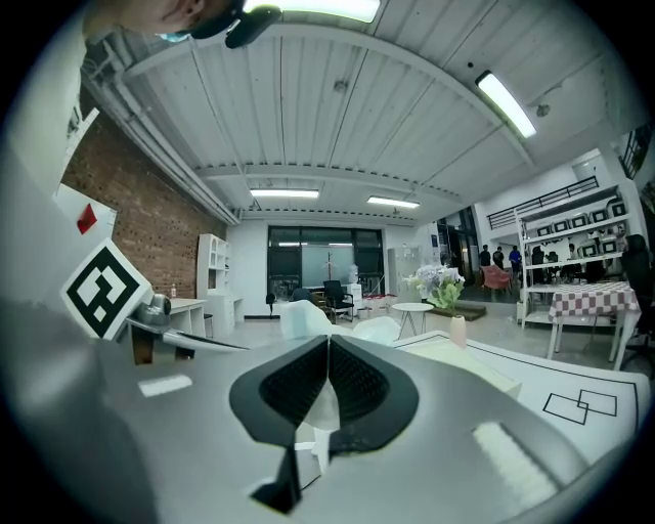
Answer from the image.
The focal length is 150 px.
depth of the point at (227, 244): 320 centimeters
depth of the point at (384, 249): 414 centimeters
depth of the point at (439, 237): 397 centimeters
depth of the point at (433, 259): 389 centimeters
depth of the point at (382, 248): 429 centimeters
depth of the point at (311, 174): 222 centimeters
